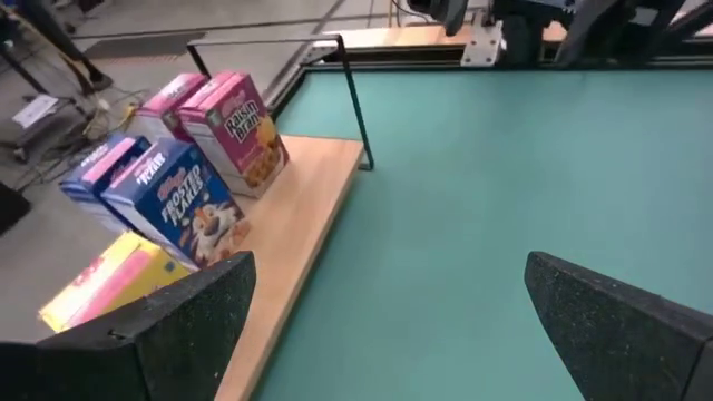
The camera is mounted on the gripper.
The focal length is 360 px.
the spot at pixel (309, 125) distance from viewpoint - 56 centimetres
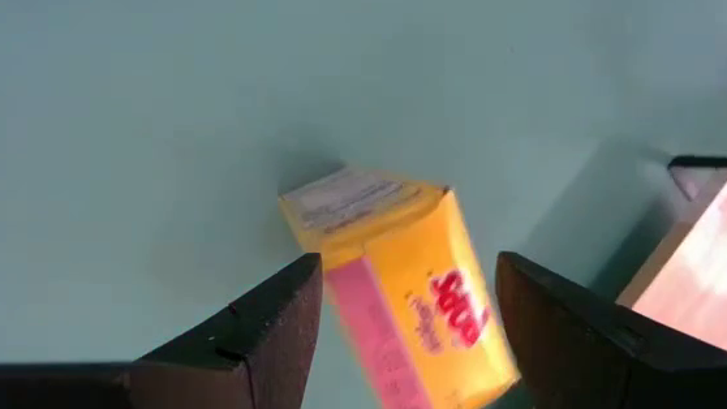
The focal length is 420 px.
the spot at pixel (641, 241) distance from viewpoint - 30 centimetres
